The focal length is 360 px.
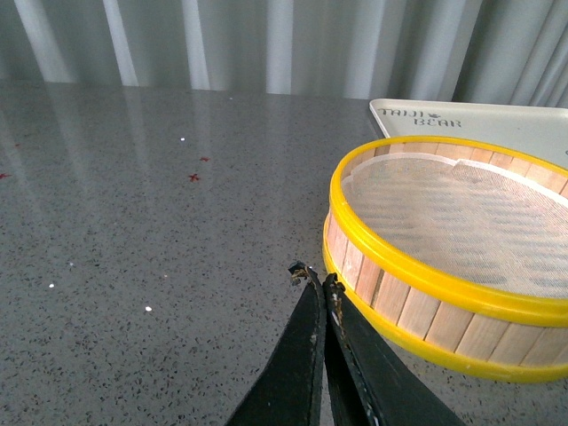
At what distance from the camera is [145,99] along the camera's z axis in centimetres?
62.7

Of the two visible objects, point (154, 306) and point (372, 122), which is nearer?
point (154, 306)

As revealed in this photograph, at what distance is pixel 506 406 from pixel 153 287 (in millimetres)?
239

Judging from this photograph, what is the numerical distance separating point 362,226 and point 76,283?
211 millimetres

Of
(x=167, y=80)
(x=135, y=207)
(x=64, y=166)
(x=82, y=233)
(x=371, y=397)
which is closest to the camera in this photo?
(x=371, y=397)

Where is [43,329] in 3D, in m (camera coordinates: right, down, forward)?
(-0.156, 0.072, 0.228)

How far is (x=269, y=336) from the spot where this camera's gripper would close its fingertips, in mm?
143

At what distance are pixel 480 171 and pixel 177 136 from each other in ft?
1.251

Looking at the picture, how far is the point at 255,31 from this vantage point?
2.082 ft

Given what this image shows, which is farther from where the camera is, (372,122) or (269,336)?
(372,122)

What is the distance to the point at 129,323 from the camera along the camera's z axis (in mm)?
234

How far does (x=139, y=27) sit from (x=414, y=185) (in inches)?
21.96

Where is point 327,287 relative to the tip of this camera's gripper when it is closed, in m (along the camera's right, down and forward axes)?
(0.002, -0.003, -0.008)

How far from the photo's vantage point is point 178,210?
0.345 metres

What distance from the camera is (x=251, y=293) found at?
0.857ft

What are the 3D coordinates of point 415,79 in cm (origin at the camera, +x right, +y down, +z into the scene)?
(25.8, -27.2, 68.8)

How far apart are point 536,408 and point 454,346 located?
5.5cm

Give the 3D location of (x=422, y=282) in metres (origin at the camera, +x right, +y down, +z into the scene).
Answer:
(0.077, 0.036, 0.196)

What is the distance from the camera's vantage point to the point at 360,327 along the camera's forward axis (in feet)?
0.257

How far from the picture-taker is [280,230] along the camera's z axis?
0.327m

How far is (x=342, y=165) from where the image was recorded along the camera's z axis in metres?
0.297

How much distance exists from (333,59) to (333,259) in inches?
20.51

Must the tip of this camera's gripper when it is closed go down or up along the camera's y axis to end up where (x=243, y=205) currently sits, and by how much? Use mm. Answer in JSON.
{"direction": "up", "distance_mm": 34}

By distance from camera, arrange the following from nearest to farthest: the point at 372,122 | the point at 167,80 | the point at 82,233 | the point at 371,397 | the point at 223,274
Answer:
1. the point at 371,397
2. the point at 223,274
3. the point at 82,233
4. the point at 372,122
5. the point at 167,80

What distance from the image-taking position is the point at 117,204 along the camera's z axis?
349mm

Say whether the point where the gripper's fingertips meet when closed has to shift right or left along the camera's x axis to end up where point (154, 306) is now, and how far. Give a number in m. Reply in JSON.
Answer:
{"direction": "left", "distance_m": 0.099}

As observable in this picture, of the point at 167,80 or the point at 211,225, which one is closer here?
the point at 211,225
